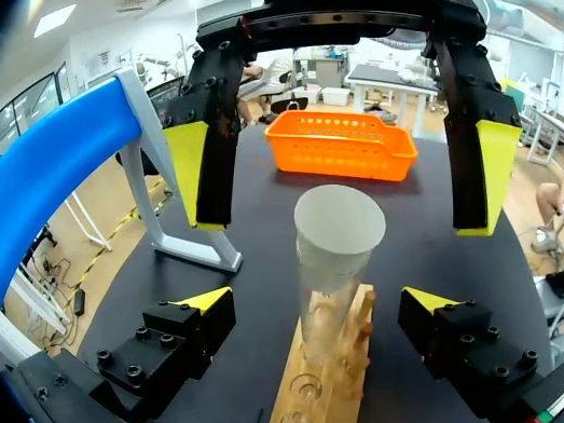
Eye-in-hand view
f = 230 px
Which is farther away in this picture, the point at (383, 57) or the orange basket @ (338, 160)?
the point at (383, 57)
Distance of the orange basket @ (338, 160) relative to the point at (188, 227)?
approx. 29.9 centimetres
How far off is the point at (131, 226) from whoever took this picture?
approx. 162.4 centimetres
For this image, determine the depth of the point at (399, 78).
approx. 148.3 centimetres
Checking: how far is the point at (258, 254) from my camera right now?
approx. 32.3 centimetres
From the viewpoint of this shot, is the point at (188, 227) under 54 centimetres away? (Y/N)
Y
